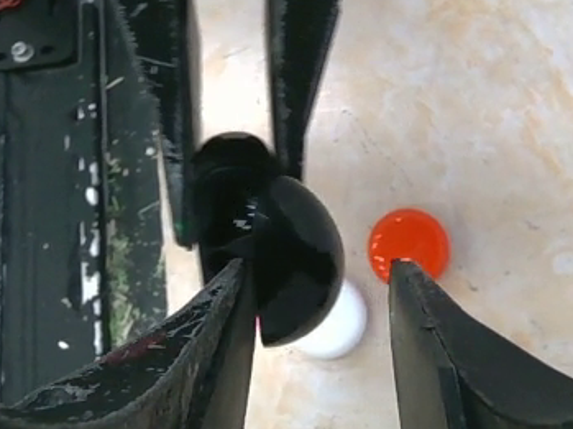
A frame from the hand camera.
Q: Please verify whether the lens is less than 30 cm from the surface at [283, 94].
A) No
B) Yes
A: B
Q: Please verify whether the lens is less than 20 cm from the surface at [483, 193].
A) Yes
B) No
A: B
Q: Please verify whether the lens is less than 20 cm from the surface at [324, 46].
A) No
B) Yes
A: B
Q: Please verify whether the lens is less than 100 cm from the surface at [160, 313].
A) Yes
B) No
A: A
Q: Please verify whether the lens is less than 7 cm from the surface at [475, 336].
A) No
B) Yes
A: A
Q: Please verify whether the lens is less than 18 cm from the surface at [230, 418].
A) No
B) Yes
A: B
